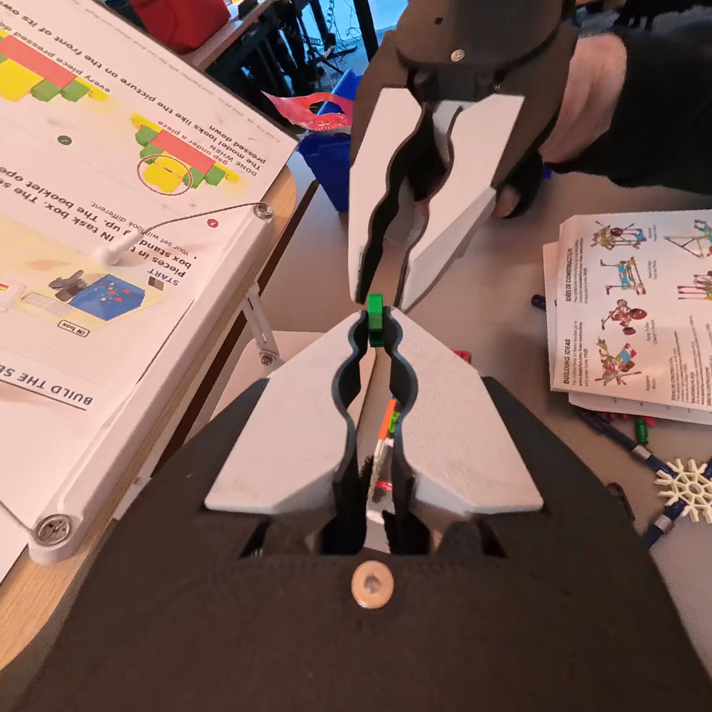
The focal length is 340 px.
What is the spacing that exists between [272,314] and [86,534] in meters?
0.31

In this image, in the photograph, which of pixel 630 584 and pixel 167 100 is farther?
pixel 167 100

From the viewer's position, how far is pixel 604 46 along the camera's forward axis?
7.28 inches

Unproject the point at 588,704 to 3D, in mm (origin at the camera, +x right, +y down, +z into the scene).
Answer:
(27, 40, 39)

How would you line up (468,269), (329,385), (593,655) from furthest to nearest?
(468,269)
(329,385)
(593,655)

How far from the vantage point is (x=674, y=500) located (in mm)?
207

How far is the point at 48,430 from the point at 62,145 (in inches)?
6.36

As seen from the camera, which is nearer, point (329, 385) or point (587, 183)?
point (329, 385)

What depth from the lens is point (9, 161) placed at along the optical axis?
0.627 feet

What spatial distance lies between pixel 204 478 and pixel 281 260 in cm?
45.4

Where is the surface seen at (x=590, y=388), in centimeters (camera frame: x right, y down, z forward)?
(17.2, 2.3, 23.9)

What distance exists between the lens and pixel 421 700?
1.58 inches

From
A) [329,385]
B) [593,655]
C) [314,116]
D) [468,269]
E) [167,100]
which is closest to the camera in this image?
[593,655]

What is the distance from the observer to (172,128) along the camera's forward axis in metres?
0.23

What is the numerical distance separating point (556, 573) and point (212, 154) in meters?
0.29

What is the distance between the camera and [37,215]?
190mm

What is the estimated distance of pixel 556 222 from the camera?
35.7cm

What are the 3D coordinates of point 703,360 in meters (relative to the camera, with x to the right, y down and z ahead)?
(0.244, 0.002, 0.224)

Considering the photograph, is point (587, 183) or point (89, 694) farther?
point (587, 183)

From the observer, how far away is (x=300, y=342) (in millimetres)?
393

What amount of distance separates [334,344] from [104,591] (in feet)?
0.24

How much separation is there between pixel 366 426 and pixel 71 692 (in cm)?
27.4

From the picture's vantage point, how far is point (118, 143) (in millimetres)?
217
